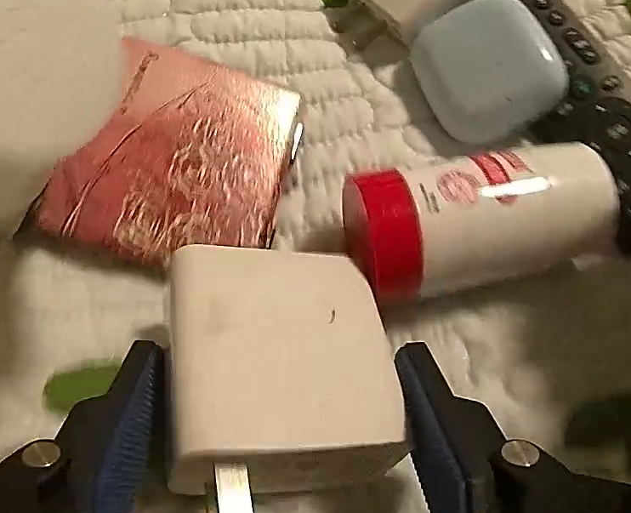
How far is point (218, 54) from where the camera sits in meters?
0.169

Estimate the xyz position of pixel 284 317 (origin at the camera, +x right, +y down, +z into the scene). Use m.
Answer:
(-0.006, 0.013, 0.110)

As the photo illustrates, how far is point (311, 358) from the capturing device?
0.347ft

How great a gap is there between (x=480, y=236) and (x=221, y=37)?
112 millimetres

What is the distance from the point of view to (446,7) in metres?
0.171

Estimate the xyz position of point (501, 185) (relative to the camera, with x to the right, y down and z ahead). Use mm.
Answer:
(49, -18, 130)

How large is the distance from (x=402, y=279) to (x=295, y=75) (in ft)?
0.293

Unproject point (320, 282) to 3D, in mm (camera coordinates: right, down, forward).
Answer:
(1, 6, 118)

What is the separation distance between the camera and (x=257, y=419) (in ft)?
0.311

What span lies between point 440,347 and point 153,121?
10.5cm

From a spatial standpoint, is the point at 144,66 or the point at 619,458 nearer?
the point at 619,458

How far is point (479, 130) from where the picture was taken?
0.536 ft

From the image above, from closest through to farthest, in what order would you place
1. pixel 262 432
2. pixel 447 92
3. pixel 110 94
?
pixel 110 94, pixel 262 432, pixel 447 92

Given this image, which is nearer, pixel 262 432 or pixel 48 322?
pixel 262 432

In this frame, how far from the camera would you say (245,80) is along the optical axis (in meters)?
0.160

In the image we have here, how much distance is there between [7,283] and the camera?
129 millimetres

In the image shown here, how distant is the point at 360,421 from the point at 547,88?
0.401 ft

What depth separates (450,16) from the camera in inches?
6.53

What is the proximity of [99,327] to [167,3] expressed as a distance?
11.9 cm

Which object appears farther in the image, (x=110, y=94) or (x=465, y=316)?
(x=465, y=316)

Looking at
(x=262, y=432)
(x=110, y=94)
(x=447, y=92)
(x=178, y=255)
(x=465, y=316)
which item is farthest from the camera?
(x=447, y=92)

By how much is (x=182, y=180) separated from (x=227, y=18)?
0.071m

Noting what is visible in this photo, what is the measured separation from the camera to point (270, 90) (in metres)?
0.161
